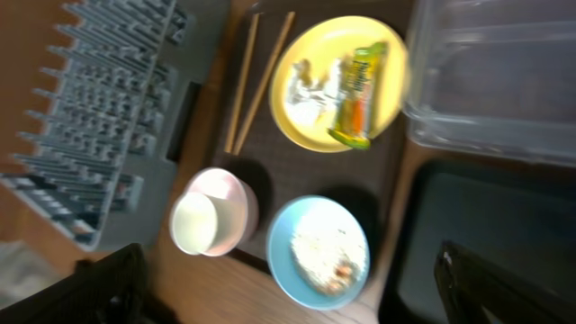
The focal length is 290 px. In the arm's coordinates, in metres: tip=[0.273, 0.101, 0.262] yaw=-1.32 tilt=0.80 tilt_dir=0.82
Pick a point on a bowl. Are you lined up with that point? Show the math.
Bowl: at (310, 206)
Spot straight below the gripper: (404, 239)
Offset right in the image: about -0.102 m
Offset up in the image: about 0.037 m
Image right, in the arm's axes = (cos(yaw), sin(yaw)) = (cos(-1.32), sin(-1.32)) = (0.248, -0.969)
Image up, in the arm's axes = (-sin(yaw), cos(yaw)) = (0.969, 0.248)
Move = offset right * image right + offset up * image up = -0.102 * (0.248, -0.969) + 0.037 * (0.969, 0.248) = (0.011, 0.108) m
Target = tip + move = (0.273, 0.101) + (0.011, 0.108) = (0.284, 0.209) m
Distance to move = sqrt(0.011^2 + 0.108^2) = 0.109 m
Lined up (within 0.02 m)? 0.109 >= 0.02, so no
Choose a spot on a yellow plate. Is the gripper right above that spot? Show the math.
Yellow plate: at (330, 40)
Spot straight below the gripper: (404, 239)
Offset right in the image: about -0.075 m
Offset up in the image: about 0.268 m
Image right, in the arm's axes = (cos(yaw), sin(yaw)) = (cos(-1.32), sin(-1.32)) = (0.248, -0.969)
Image up, in the arm's axes = (-sin(yaw), cos(yaw)) = (0.969, 0.248)
Move = offset right * image right + offset up * image up = -0.075 * (0.248, -0.969) + 0.268 * (0.969, 0.248) = (0.241, 0.139) m
Target = tip + move = (0.273, 0.101) + (0.241, 0.139) = (0.514, 0.240) m
Distance to move = sqrt(0.241^2 + 0.139^2) = 0.278 m
Lined up (within 0.02 m)? 0.278 >= 0.02, so no
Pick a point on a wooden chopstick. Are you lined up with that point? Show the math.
Wooden chopstick: at (255, 104)
Spot straight below the gripper: (404, 239)
Offset right in the image: about -0.204 m
Offset up in the image: about 0.200 m
Image right, in the arm's axes = (cos(yaw), sin(yaw)) = (cos(-1.32), sin(-1.32)) = (0.248, -0.969)
Image up, in the arm's axes = (-sin(yaw), cos(yaw)) = (0.969, 0.248)
Move = offset right * image right + offset up * image up = -0.204 * (0.248, -0.969) + 0.200 * (0.969, 0.248) = (0.143, 0.247) m
Target = tip + move = (0.273, 0.101) + (0.143, 0.247) = (0.416, 0.348) m
Distance to move = sqrt(0.143^2 + 0.247^2) = 0.285 m
Lined up (within 0.02 m)? 0.285 >= 0.02, so no
